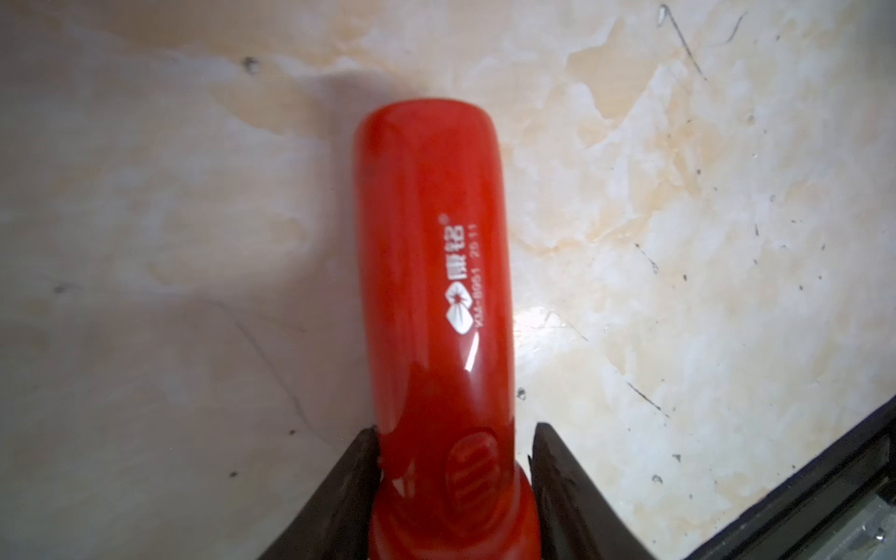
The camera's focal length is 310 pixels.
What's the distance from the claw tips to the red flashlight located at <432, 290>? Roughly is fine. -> 0.06 m
